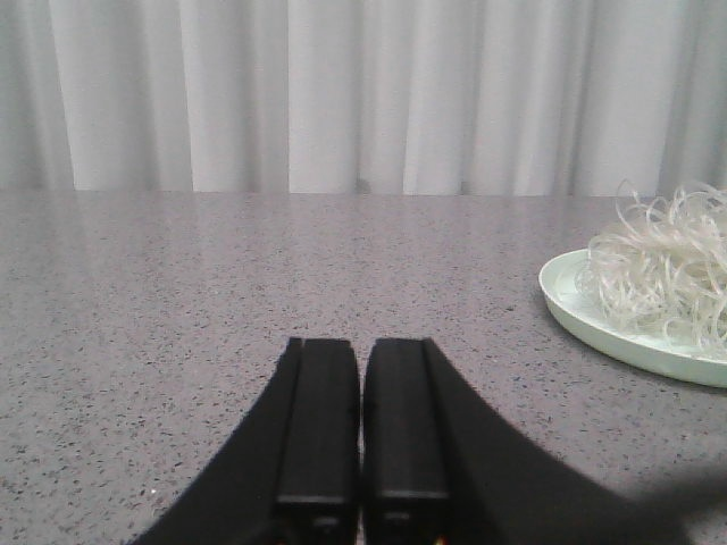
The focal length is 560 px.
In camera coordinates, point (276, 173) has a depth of 73.5 cm.
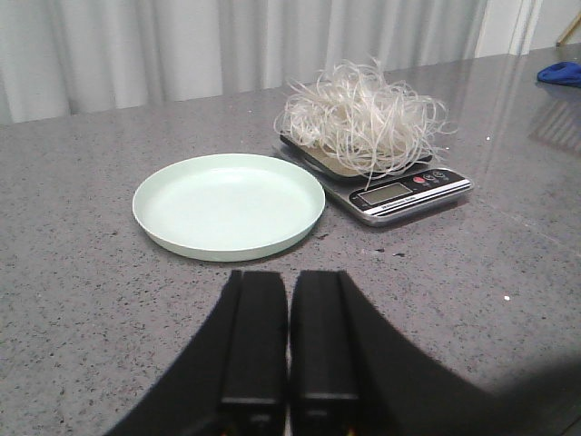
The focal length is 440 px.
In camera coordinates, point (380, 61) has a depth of 93.9 cm.
